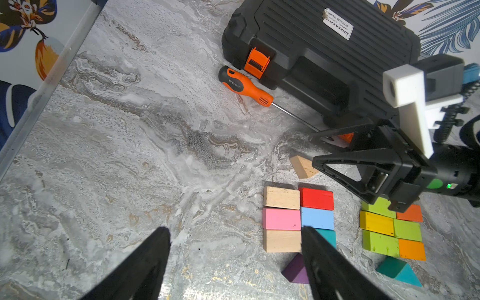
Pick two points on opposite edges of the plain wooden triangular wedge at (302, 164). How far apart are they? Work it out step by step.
True size ~ 4.2 cm
Edges: (297, 155), (310, 177)
Size in the image = sqrt((310 - 297)**2 + (177 - 155)**2) = 26 px
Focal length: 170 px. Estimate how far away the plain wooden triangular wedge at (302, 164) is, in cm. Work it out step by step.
Distance = focal length * true size / size in the image = 170 * 4.2 / 26 = 27.5 cm
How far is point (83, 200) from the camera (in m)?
0.234
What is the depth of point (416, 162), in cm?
17.6
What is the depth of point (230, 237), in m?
0.260
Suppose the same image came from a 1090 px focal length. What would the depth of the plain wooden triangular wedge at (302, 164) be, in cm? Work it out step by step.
Distance = focal length * true size / size in the image = 1090 * 4.2 / 26 = 176.1 cm
